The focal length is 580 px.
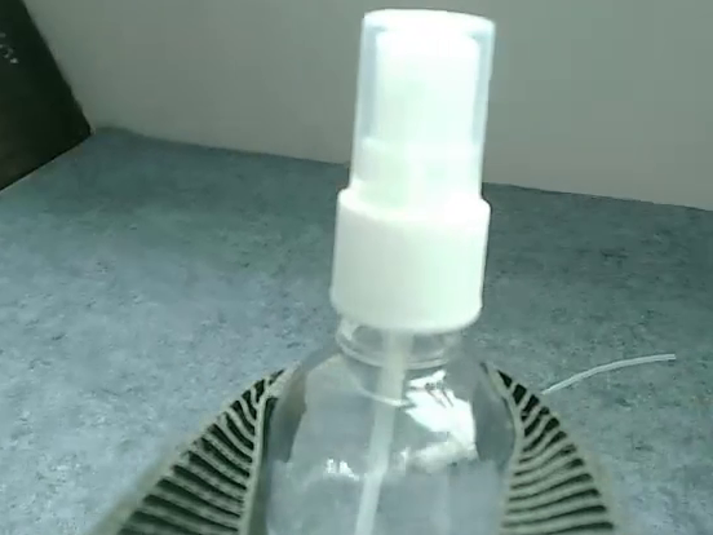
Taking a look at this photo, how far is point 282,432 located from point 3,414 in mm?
367

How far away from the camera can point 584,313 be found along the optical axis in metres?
0.36

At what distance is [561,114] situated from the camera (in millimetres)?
421

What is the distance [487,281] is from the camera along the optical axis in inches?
15.65

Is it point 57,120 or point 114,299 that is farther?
point 57,120

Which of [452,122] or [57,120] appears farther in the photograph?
[57,120]

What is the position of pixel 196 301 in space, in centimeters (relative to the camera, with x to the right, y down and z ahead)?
(-11.9, 2.5, 44.0)

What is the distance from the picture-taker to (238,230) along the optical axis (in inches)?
19.88

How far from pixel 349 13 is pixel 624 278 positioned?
284 mm

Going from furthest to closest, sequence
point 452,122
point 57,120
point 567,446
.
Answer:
point 57,120
point 567,446
point 452,122

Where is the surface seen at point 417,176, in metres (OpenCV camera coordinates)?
(0.008, -0.011, 0.071)

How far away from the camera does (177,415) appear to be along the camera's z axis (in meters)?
0.36

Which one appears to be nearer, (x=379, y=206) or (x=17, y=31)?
(x=379, y=206)

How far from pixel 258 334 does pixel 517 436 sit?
0.32 m

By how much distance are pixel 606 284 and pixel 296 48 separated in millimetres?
319

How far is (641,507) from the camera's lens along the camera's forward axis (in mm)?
263

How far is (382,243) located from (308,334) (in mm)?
322

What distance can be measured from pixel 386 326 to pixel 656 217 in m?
0.40

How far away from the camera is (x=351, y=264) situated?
7.9 cm

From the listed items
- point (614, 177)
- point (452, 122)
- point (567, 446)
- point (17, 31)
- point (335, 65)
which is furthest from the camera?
point (17, 31)

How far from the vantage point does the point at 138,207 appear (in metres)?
0.57

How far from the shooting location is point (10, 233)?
0.57 m

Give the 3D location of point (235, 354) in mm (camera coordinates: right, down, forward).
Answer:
(-80, 58, 389)
